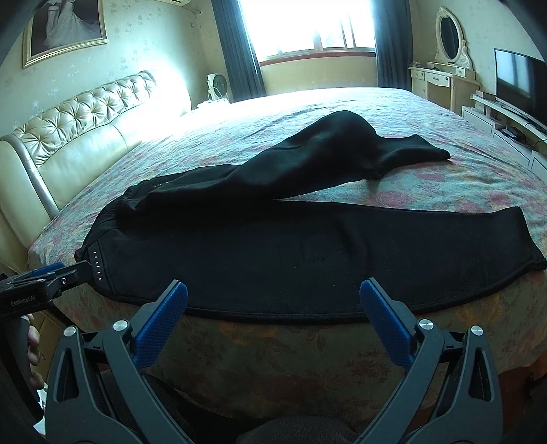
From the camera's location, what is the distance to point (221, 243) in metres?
0.282

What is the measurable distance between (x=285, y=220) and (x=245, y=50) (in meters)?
3.411

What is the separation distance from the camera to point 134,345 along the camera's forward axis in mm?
57

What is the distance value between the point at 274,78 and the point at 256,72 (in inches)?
12.35

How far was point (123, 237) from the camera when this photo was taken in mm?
334

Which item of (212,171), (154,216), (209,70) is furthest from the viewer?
(209,70)

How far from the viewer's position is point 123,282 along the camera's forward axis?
0.806 ft

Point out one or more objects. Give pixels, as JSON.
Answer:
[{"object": "TV", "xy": [519, 81]}]

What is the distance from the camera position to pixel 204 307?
0.675 feet

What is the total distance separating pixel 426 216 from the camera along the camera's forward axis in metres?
0.240

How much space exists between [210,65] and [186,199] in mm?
3543

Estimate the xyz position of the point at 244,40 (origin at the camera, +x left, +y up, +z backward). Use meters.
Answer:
(0.460, 2.741, -2.320)

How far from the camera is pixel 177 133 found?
1.124m

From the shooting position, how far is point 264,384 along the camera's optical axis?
6.04 inches

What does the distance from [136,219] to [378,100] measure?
1.189m

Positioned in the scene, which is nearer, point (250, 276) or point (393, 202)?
point (250, 276)

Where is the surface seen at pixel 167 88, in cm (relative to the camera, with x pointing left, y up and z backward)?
(99.5, 121.1, -147.9)

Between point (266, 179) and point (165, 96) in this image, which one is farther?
point (165, 96)
